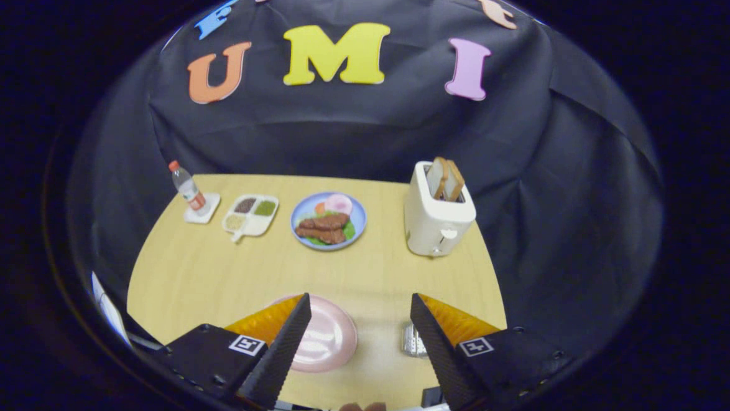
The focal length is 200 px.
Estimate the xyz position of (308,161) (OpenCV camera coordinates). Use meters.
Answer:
(-0.219, -0.195, 0.736)

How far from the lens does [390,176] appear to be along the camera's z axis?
31.50 inches

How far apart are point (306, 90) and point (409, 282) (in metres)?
0.714

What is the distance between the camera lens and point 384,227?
1.767ft

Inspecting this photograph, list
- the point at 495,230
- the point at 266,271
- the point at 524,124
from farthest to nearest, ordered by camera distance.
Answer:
the point at 495,230, the point at 524,124, the point at 266,271

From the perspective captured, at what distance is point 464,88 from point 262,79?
0.698 metres

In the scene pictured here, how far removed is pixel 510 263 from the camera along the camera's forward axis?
748 mm

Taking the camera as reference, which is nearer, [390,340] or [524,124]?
[390,340]

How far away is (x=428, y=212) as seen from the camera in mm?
378

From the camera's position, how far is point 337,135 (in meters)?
0.666

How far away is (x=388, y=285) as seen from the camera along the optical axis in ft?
1.343

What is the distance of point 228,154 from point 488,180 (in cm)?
114.3

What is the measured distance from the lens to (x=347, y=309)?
1.168ft

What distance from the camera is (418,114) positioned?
1.995ft

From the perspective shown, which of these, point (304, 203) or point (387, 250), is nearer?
point (387, 250)

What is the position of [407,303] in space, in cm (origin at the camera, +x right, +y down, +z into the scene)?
(9.1, 24.1, 37.6)

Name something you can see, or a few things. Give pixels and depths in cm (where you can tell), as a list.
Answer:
- bottle [186, 185]
- divided tray [250, 214]: 50.6 cm
- worktop [214, 271]: 36.5 cm
- pink plate [329, 337]: 30.0 cm
- wire cutlery holder [414, 341]
- toaster [438, 218]: 37.0 cm

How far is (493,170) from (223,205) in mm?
1056
